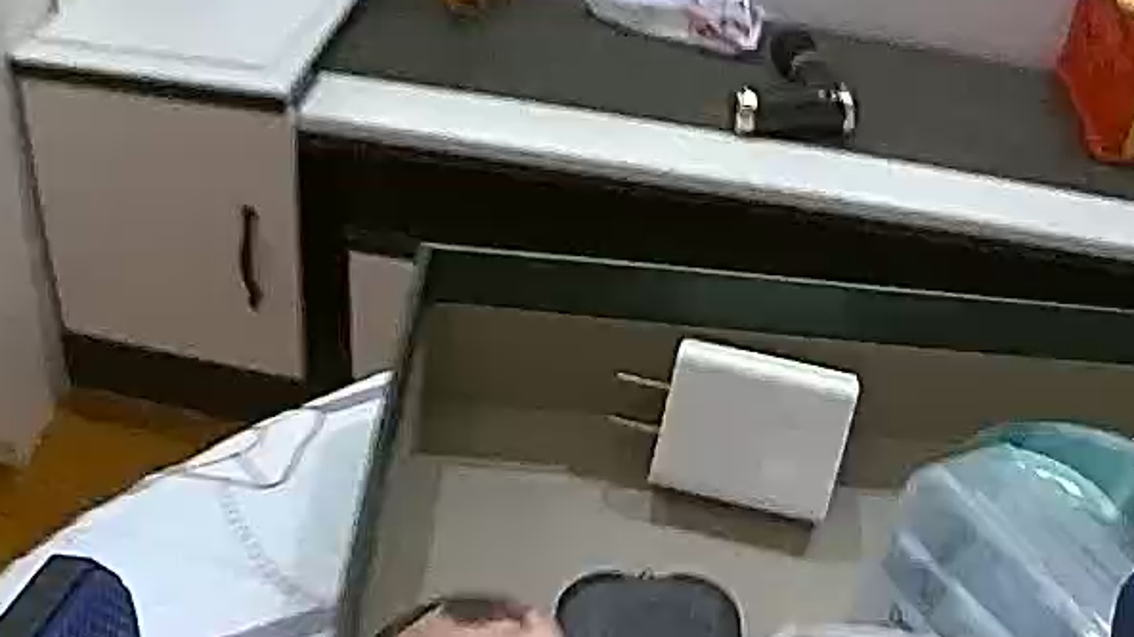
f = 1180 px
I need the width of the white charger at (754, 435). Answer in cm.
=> 5.1
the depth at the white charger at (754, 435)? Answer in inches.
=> 12.2
